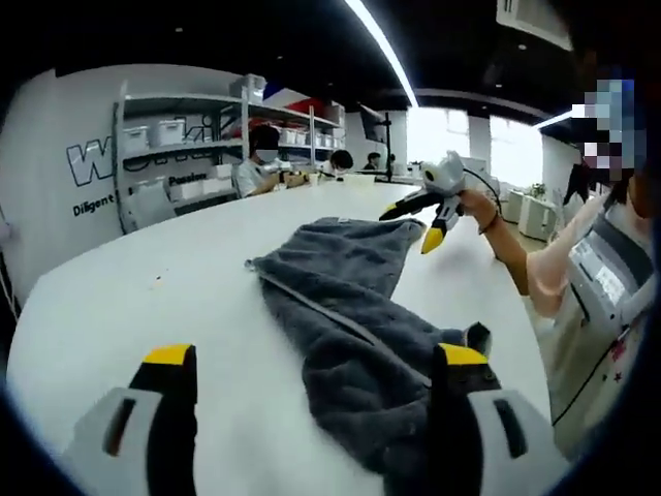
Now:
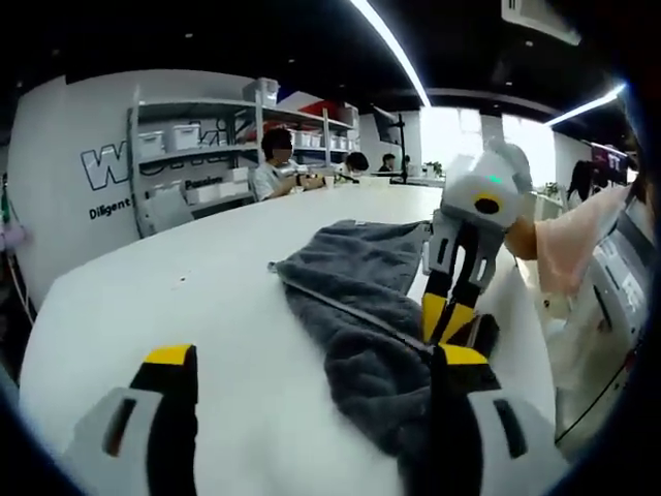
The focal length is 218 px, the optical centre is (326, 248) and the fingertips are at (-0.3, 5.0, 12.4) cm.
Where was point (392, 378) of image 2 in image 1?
[378, 391]
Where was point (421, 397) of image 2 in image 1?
[411, 413]
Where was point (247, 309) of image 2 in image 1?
[223, 309]
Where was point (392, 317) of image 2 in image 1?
[377, 323]
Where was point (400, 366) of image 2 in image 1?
[387, 378]
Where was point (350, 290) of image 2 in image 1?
[332, 292]
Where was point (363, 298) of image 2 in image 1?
[344, 301]
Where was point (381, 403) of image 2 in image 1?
[367, 419]
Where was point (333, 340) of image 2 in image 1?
[314, 345]
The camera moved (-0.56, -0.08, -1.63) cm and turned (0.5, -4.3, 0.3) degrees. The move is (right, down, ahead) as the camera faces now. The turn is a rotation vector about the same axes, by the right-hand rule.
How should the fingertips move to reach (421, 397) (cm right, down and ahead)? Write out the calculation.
Match in image 1: (411, 413)
Lens distortion: too large to triangulate
Depth ≈ 13.5 cm
Right of the camera ≈ 7.9 cm
Down from the camera ≈ 12.2 cm
Offset = (right, down, depth) − fingertips = (7.9, 12.2, 13.5) − (-0.3, 5.0, 12.4) = (8.2, 7.2, 1.1) cm
Between the fingers? no
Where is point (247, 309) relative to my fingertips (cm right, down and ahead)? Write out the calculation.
Match in image 1: (223, 309)
Lens distortion: too large to triangulate
Depth ≈ 29.1 cm
Right of the camera ≈ -11.3 cm
Down from the camera ≈ 8.7 cm
Offset = (right, down, depth) − fingertips = (-11.3, 8.7, 29.1) − (-0.3, 5.0, 12.4) = (-11.0, 3.7, 16.7) cm
Between the fingers? no
